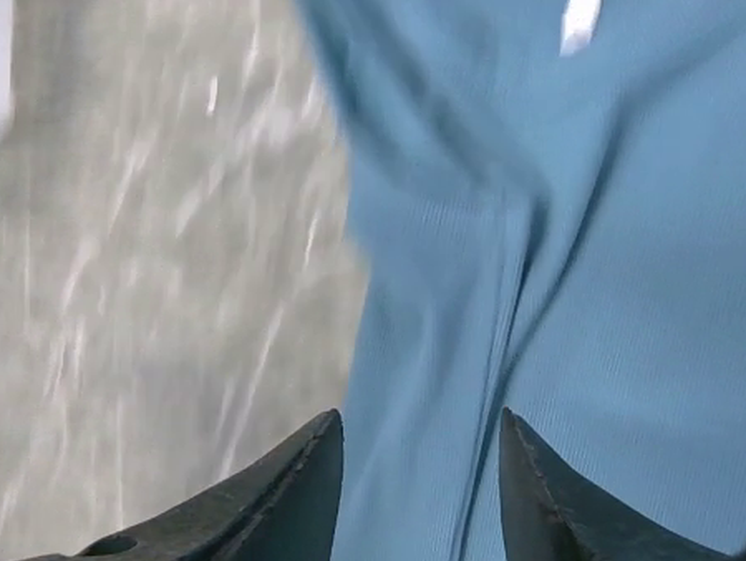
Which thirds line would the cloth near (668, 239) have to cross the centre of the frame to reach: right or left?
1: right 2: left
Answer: 2
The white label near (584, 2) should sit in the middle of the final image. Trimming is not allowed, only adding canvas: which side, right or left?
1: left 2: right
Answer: 2
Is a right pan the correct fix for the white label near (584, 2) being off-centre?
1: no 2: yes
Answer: 2
